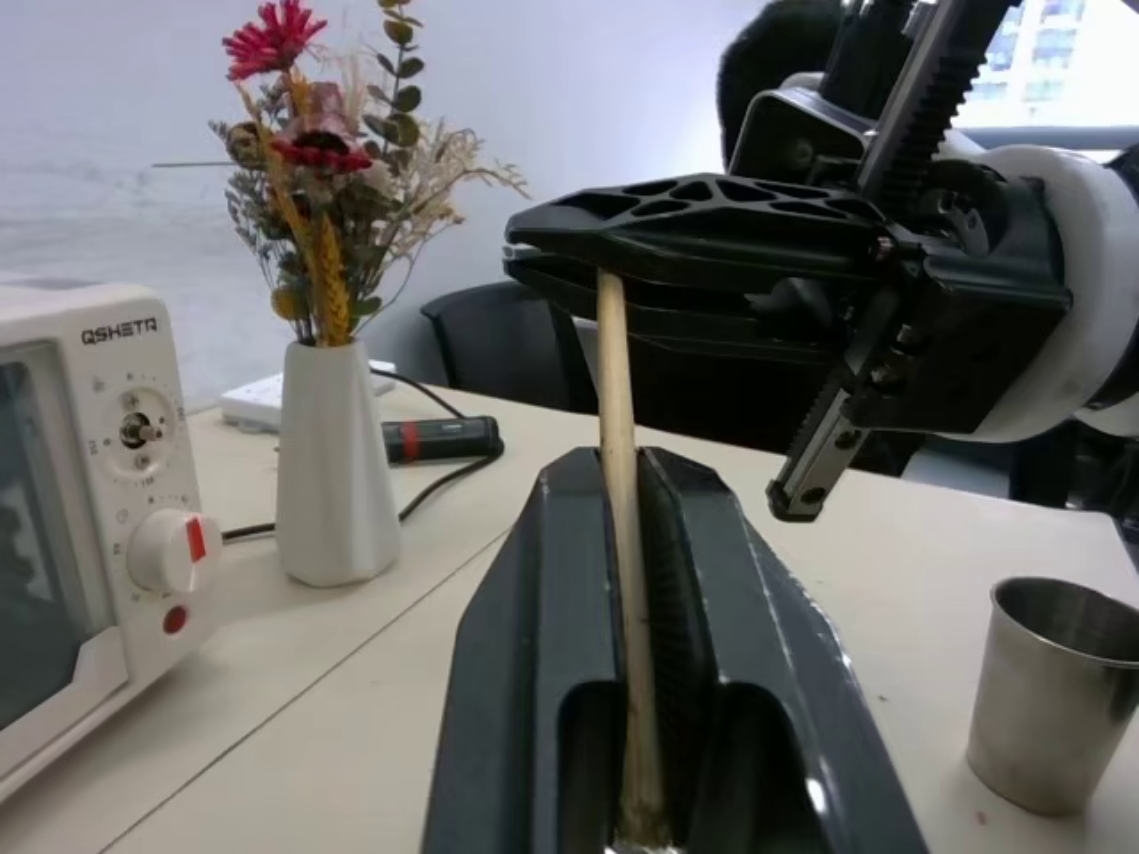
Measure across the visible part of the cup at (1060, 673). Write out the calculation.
True size ≈ 9.5 cm
Endpoints: (1038, 813), (1075, 585)
Apparent size = sqrt((1075 - 1038)^2 + (813 - 585)^2) = 231 px
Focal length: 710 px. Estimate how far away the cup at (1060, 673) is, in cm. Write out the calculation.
Distance from the camera = focal length * true size / apparent size = 710 * 9.5 / 231 = 29.2 cm
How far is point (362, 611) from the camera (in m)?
0.404
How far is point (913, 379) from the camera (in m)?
0.130
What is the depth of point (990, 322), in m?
0.123
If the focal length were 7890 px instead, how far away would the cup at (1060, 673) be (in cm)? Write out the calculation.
Distance from the camera = focal length * true size / apparent size = 7890 * 9.5 / 231 = 324.5 cm
